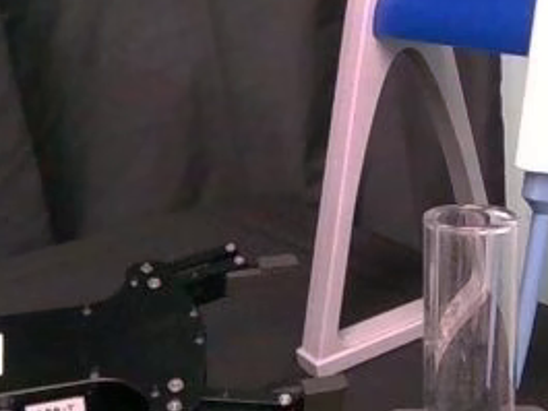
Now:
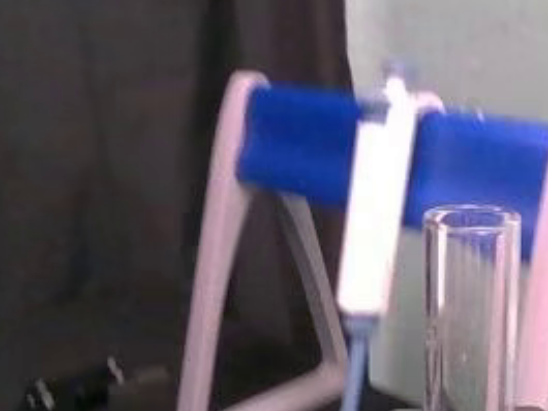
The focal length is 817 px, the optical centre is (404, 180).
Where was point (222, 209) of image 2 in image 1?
[357, 75]
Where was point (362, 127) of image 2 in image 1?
out of view
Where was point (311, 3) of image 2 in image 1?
out of view
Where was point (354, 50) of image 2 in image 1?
out of view
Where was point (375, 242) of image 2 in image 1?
out of view
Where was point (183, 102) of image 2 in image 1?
out of view
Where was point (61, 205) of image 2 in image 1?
[175, 101]
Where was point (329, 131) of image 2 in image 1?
out of view
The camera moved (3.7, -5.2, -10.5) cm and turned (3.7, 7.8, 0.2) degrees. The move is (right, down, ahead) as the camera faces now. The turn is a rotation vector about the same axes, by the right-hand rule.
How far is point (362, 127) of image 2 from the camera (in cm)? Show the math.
Match in image 1: out of view, so can't triangulate
Depth by eye ≈ 44.0 cm
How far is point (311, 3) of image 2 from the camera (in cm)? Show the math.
Match in image 1: out of view, so can't triangulate
Depth by eye ≈ 95.6 cm
